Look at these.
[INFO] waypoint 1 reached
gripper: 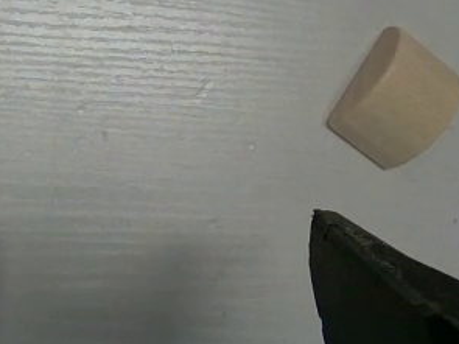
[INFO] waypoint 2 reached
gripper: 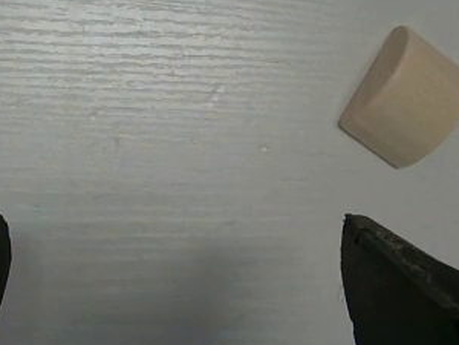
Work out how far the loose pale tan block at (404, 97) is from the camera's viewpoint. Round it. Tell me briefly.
Roughly 8 in from the viewpoint.
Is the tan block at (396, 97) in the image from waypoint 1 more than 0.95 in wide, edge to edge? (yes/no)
Yes
